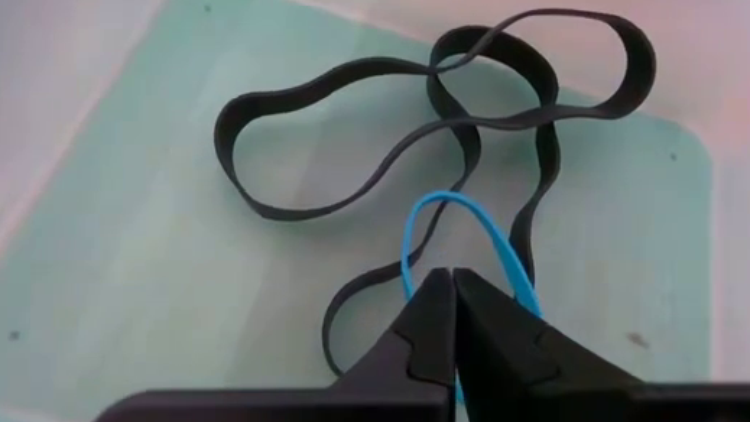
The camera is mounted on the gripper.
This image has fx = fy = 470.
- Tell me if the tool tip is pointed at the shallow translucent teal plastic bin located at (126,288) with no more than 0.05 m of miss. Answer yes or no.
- No.
